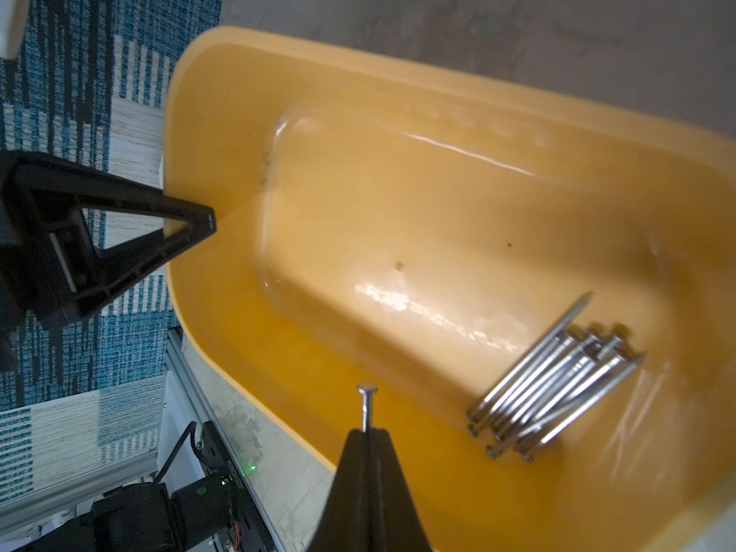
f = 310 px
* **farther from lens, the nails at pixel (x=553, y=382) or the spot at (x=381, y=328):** the spot at (x=381, y=328)
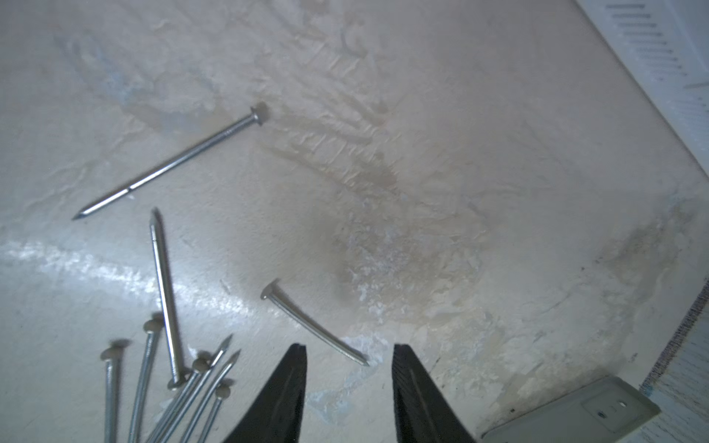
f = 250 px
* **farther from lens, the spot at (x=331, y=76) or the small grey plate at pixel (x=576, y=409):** the small grey plate at pixel (x=576, y=409)
